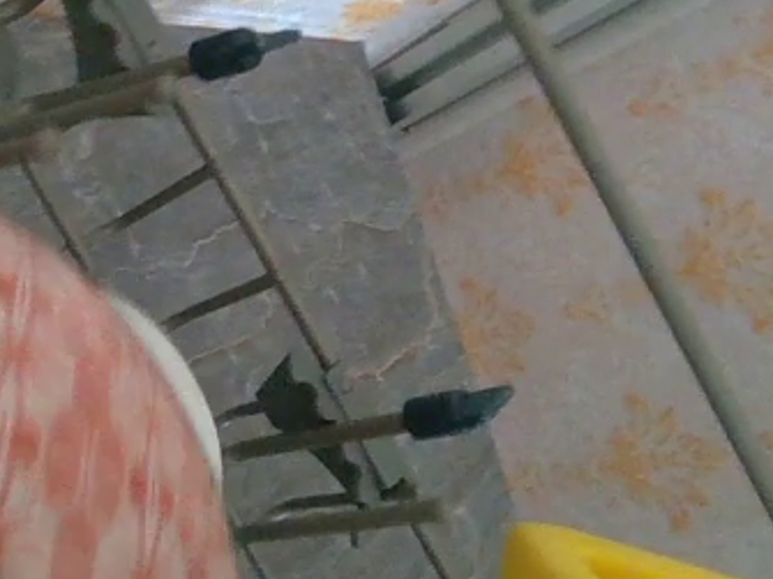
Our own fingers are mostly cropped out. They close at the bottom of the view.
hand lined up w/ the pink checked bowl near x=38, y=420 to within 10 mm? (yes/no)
no
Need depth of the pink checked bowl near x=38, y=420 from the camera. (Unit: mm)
88 mm
